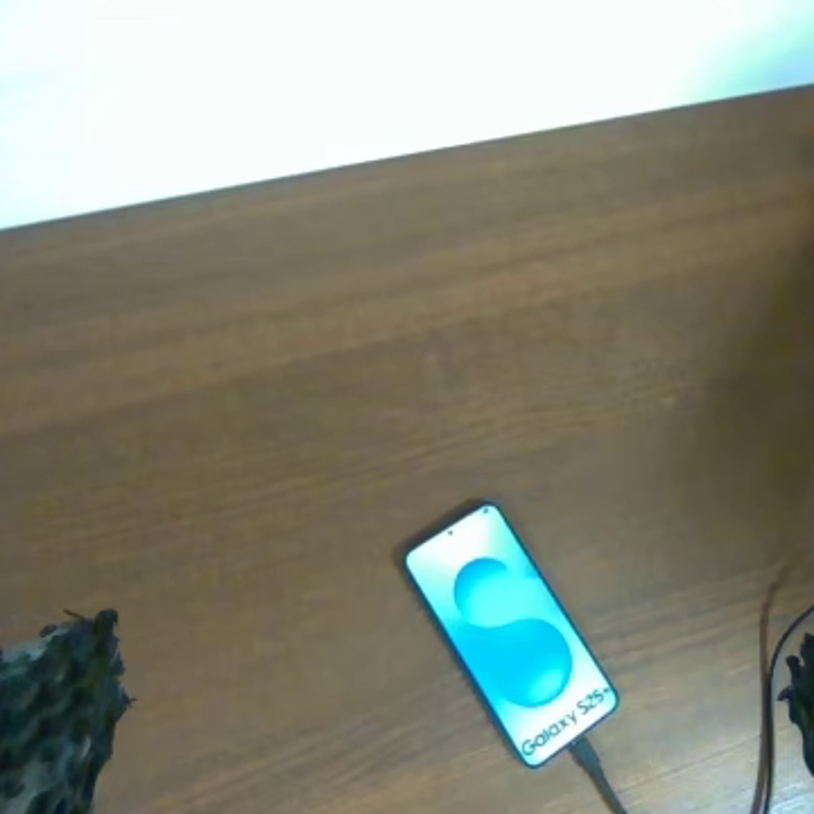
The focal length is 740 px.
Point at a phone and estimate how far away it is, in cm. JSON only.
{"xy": [548, 693], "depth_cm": 47.1}
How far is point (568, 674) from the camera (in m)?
0.48
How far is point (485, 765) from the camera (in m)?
0.46
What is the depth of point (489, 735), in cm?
46.6
